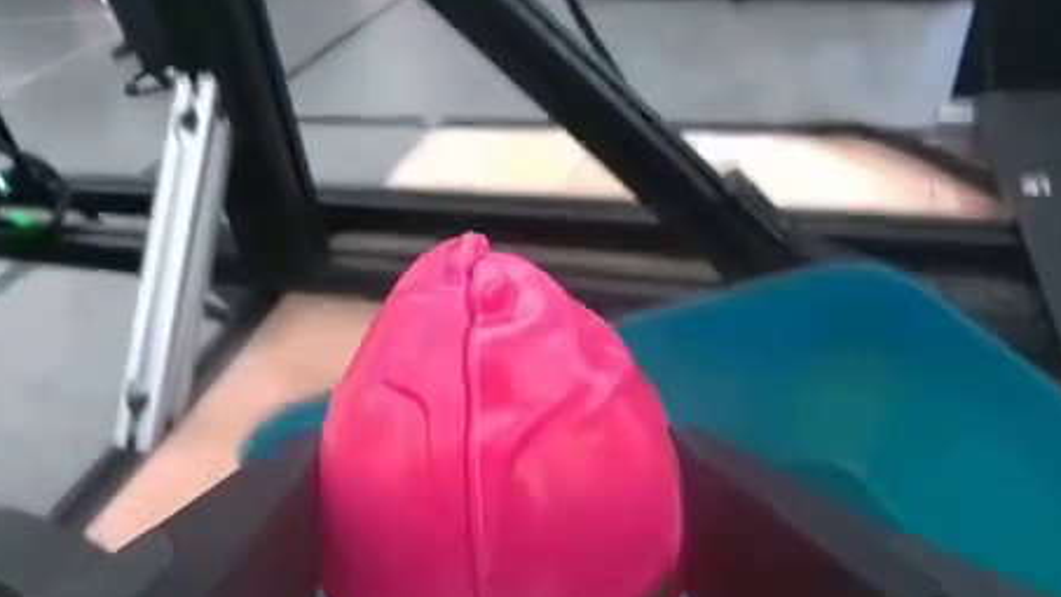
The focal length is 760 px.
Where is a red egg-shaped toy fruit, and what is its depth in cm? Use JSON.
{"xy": [507, 497], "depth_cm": 8.1}
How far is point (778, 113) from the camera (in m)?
0.422
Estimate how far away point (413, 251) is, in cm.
35.5
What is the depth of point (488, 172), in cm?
42.2
